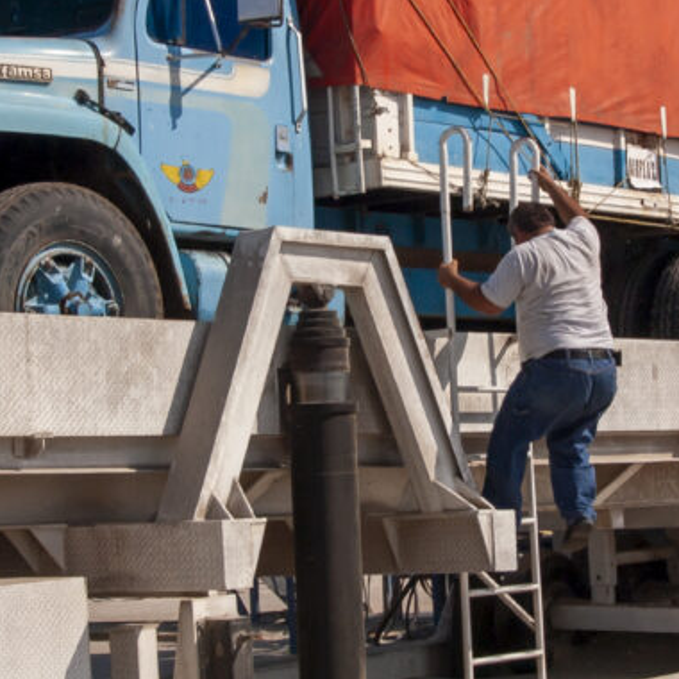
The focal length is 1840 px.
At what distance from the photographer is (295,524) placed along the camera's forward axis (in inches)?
258

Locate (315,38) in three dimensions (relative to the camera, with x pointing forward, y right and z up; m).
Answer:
(9.27, -0.12, 1.52)

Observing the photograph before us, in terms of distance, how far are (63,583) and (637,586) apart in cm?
596

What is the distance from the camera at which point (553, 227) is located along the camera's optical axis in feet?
24.3

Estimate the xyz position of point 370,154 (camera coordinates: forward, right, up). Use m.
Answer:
(9.14, 0.15, 0.92)

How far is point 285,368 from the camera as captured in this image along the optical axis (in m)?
6.74

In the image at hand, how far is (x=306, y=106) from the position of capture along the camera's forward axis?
908cm

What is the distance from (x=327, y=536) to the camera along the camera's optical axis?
21.3 ft

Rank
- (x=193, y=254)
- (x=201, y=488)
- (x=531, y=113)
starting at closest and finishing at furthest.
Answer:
(x=201, y=488) < (x=193, y=254) < (x=531, y=113)

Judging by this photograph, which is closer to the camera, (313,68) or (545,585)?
(313,68)

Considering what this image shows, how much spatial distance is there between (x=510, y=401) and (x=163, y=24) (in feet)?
8.47

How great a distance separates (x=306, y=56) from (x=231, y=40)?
628 mm

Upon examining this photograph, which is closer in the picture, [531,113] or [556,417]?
[556,417]

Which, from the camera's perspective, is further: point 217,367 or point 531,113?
point 531,113

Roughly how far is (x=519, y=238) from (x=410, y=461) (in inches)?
42.6

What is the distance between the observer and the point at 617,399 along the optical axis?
26.3ft

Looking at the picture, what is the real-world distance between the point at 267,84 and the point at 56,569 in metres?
3.20

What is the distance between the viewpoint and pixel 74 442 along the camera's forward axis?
610 centimetres

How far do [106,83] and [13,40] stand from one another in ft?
1.45

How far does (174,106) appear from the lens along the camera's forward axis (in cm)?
840

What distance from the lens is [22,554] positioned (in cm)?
639

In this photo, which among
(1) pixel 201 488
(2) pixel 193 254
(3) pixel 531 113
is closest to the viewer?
(1) pixel 201 488

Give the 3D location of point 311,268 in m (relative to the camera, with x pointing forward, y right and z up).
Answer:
(6.76, -0.10, 0.26)
